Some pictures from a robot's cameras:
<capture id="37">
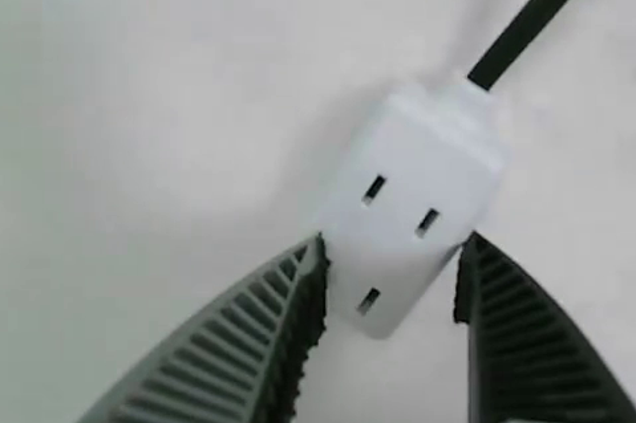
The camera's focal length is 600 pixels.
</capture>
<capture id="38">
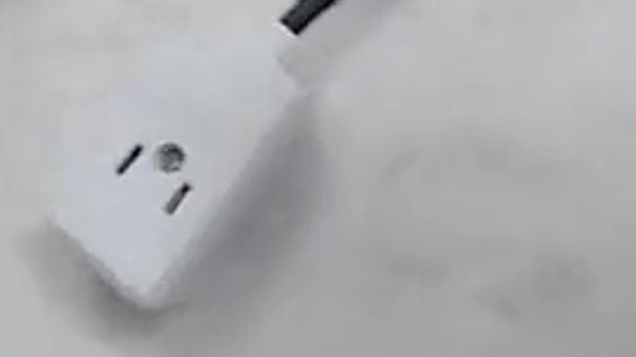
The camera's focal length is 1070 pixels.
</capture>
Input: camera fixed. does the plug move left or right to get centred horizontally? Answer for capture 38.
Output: right
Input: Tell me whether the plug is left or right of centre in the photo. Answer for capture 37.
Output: right
